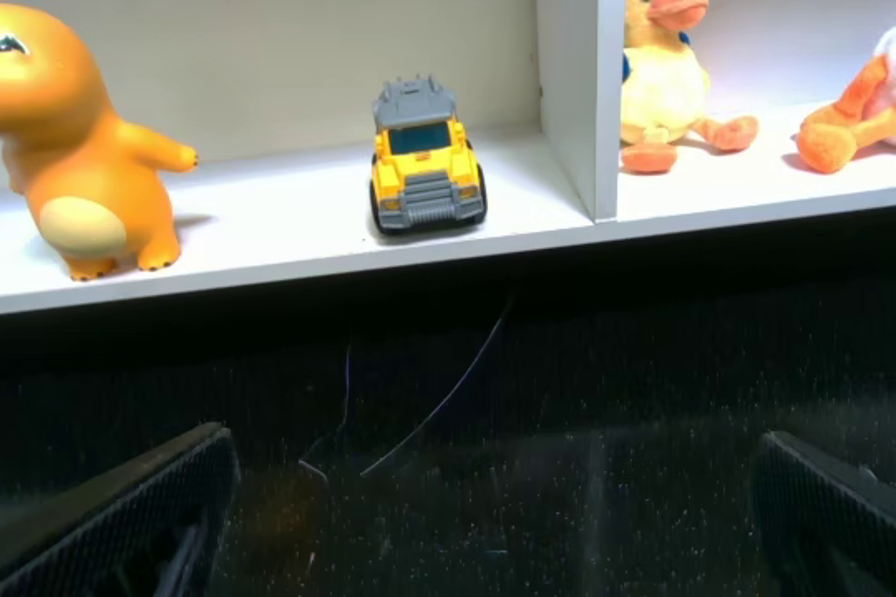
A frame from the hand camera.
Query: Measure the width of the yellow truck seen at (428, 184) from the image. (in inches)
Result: 2.1
